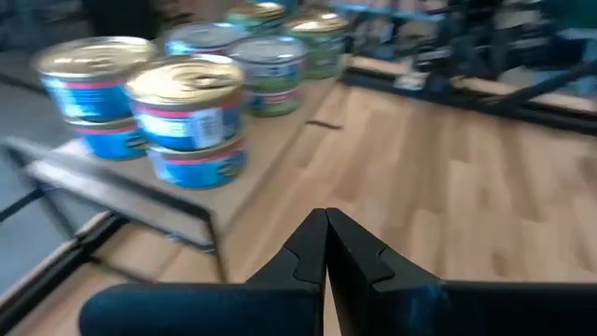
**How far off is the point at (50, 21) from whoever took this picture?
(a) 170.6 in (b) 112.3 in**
b

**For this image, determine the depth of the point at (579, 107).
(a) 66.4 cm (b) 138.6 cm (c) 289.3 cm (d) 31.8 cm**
a

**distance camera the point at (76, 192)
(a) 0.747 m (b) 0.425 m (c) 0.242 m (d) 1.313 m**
c

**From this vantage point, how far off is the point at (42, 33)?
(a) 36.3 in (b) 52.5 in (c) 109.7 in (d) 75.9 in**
c

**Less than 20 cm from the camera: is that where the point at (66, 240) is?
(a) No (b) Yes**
a

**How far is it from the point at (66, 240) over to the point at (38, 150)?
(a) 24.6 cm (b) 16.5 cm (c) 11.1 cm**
b

